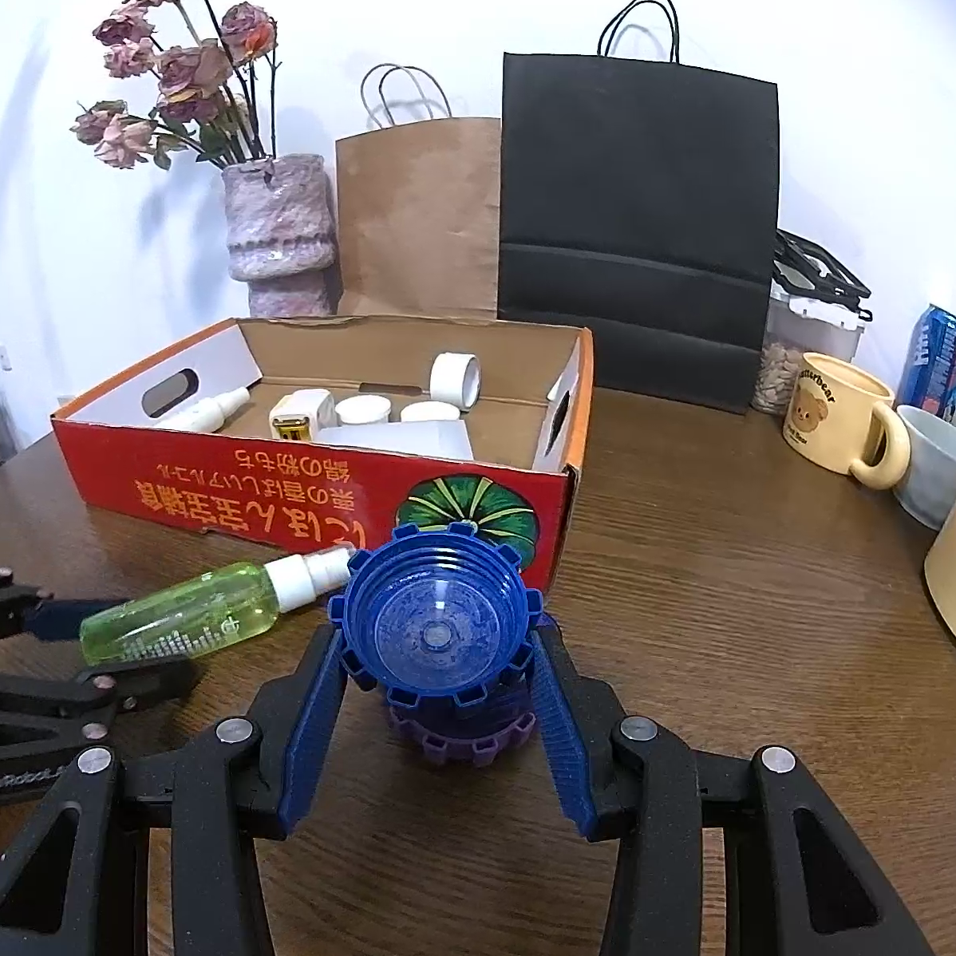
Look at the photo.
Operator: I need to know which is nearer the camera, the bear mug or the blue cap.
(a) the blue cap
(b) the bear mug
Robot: (a)
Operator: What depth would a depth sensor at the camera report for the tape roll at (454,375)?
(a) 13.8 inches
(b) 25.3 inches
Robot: (a)
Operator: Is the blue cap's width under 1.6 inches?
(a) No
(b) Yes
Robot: (a)
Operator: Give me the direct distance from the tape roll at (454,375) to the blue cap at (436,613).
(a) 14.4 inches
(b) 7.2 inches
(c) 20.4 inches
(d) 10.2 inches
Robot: (d)
